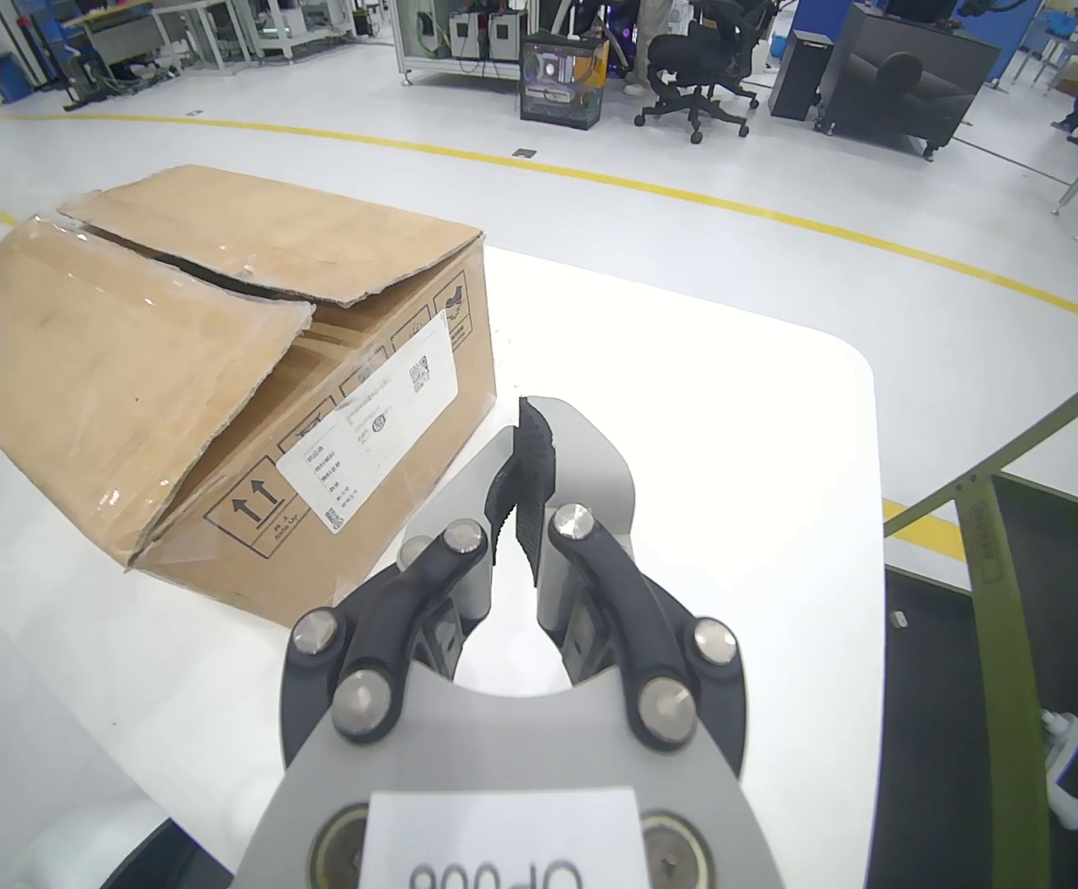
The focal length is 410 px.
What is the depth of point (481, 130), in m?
2.362
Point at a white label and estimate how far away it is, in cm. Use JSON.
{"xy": [334, 467], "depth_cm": 20.9}
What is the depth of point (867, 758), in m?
0.218
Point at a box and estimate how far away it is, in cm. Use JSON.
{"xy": [215, 328], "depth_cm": 17.9}
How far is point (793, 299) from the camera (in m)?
1.431
